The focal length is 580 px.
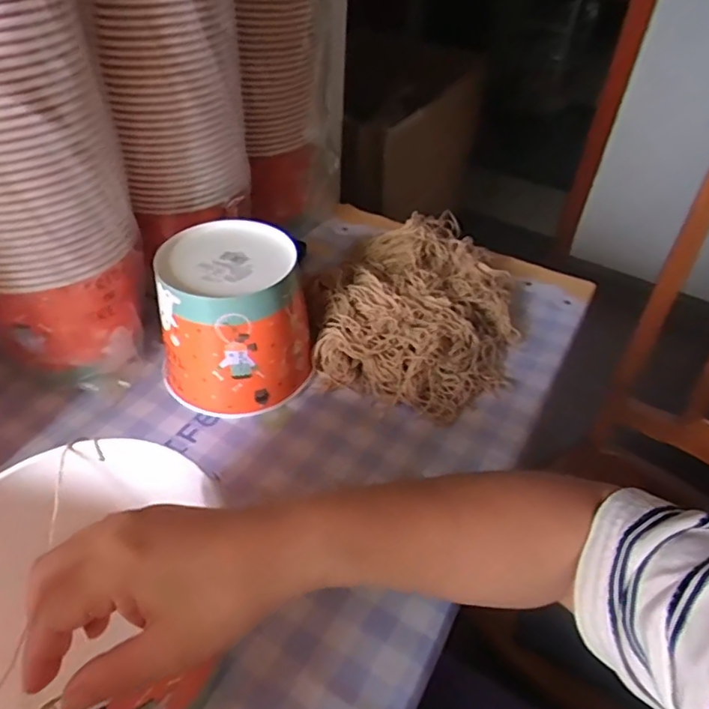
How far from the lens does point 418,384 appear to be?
0.59 metres

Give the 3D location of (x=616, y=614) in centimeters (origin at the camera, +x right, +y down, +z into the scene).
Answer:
(13.7, 13.6, 30.1)

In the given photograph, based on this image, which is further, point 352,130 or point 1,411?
point 352,130

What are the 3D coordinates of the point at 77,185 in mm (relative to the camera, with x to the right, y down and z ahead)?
(-225, -138, 469)

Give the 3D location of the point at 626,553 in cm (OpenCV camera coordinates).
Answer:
(14.4, 10.5, 30.5)

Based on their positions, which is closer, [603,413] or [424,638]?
[424,638]

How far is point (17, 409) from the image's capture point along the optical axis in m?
0.58

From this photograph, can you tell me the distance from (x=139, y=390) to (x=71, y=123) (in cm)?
26.7

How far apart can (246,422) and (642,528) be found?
372 mm

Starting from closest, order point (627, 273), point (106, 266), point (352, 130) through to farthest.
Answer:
point (106, 266)
point (352, 130)
point (627, 273)

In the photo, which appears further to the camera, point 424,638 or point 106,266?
point 106,266

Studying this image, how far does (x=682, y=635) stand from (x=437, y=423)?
0.33m

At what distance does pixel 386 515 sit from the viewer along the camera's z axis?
30.2cm

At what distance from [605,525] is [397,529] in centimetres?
12.1

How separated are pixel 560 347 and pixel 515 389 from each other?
12.0 centimetres

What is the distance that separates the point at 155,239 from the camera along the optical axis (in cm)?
61.9

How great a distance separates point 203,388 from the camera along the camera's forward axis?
1.841 ft

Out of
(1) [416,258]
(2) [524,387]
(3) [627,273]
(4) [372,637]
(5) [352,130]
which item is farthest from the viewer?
(3) [627,273]

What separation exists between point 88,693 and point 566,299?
71.1 centimetres

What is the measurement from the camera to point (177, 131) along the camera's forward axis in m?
0.56

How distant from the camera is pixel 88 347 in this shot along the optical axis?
1.853 ft

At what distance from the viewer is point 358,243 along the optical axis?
0.79m

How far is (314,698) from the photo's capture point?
15.32 inches
